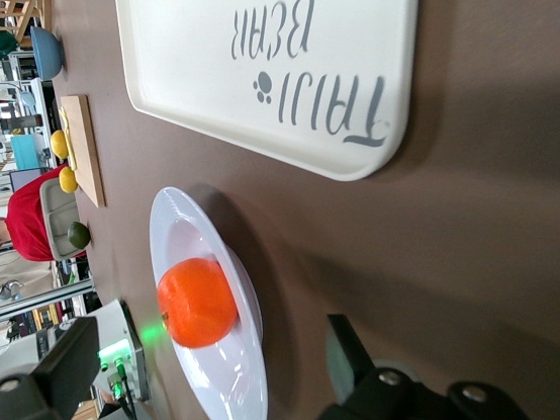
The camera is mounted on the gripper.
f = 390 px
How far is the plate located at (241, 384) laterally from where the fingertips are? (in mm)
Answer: Best guess: 14 mm to the right.
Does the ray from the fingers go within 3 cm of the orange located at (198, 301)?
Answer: no
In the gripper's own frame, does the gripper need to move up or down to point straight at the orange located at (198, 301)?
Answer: Shift down.
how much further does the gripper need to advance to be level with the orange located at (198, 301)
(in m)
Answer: I'd say 0.14 m.
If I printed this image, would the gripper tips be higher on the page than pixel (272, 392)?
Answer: Yes.
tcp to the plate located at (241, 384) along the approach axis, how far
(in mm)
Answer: Around 148 mm forward.
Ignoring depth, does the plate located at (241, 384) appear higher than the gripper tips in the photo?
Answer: No.
